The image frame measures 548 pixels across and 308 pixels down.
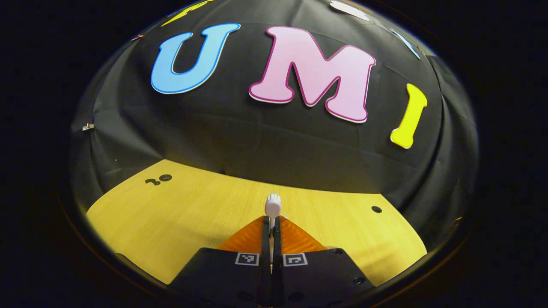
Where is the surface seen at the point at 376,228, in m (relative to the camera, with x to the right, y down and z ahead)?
(0.343, 0.271, 0.296)

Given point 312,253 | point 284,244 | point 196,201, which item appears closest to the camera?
point 312,253

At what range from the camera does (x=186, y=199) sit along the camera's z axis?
328mm

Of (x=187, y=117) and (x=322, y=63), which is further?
(x=187, y=117)

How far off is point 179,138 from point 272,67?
42.1 cm

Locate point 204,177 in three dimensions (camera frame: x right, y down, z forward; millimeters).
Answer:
(-261, 87, 465)

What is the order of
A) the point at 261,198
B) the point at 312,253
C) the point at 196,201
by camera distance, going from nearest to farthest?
1. the point at 312,253
2. the point at 196,201
3. the point at 261,198

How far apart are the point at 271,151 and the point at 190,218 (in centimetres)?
32.7

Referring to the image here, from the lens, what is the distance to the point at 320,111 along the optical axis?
355mm

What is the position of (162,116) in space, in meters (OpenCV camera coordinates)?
(-0.414, -0.174, 0.367)

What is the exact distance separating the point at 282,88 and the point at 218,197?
0.40m

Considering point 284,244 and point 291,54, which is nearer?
point 284,244

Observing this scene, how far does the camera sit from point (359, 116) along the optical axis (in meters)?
0.35

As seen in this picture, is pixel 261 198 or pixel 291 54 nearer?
pixel 291 54

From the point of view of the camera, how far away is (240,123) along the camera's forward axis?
387 millimetres

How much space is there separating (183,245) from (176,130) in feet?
1.40

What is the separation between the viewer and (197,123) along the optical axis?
1.281 ft

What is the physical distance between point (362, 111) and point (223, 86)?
0.43 meters

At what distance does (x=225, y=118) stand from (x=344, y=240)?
0.52 metres

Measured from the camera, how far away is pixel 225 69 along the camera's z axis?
294 millimetres

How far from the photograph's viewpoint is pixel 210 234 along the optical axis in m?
0.24

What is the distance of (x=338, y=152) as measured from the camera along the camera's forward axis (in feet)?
1.38

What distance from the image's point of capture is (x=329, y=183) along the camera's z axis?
49.1cm
